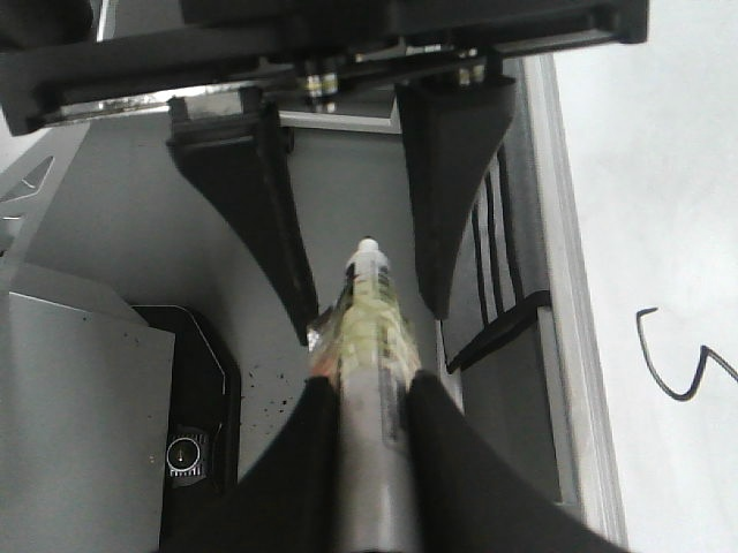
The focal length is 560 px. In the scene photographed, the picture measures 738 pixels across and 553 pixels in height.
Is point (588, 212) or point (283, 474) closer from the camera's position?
point (283, 474)

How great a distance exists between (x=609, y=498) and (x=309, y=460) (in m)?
0.234

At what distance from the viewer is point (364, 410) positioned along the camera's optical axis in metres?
0.102

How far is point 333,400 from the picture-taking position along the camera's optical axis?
10.1 cm

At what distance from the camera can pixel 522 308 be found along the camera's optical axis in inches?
17.58

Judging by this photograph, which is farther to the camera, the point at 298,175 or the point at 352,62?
the point at 298,175

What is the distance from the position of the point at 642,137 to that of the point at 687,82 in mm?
33

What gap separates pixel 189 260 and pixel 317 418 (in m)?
1.102

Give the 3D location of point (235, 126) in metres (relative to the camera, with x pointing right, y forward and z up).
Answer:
(-0.030, 0.124, 0.030)

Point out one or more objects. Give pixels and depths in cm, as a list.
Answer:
- marker (363, 312): 13.2 cm

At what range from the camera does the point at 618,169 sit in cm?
30.2

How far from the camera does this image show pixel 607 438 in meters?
0.274

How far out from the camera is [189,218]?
116.8cm

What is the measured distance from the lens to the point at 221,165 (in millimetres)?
129

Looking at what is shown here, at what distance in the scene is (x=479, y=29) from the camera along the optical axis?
0.130 metres

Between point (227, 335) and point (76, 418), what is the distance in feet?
1.507

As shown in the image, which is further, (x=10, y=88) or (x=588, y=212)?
(x=588, y=212)

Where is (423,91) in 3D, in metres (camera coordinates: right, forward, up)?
(0.012, 0.134, 0.041)
